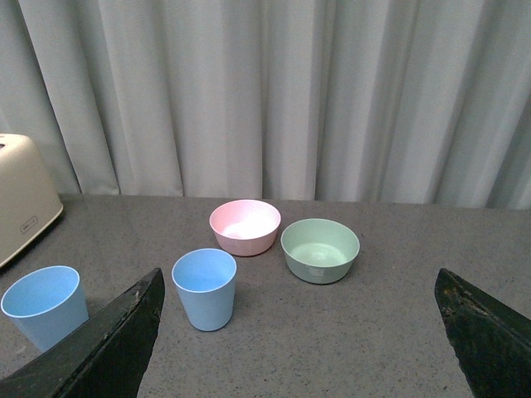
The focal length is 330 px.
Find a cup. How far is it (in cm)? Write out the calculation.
Position in the image: (203, 274)
Opposite edges: (204, 249), (204, 330)
Apparent size = 330 - 249 = 81 px
Actual size ≈ 10.1 cm
Depth = focal length · actual size / apparent size = 330 · 10.1 / 81 = 41.1 cm
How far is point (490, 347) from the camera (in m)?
0.078
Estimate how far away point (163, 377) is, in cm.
36.4
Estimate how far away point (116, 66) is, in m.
0.560
